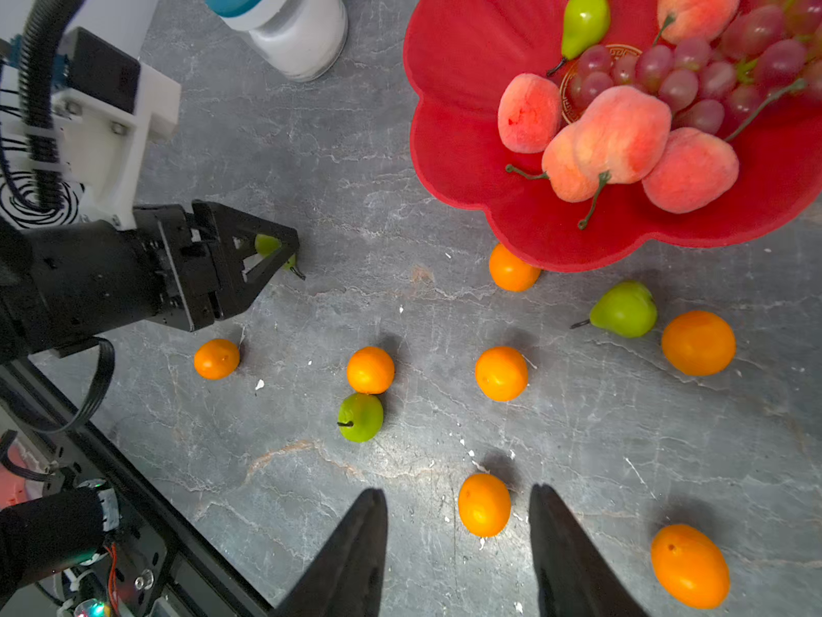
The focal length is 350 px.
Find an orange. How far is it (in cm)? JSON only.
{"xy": [687, 558], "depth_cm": 16.7}
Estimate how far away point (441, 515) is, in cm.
23.6
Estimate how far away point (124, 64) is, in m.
0.185
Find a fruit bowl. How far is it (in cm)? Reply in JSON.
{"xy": [471, 41], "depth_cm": 24.4}
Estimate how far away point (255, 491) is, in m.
0.290
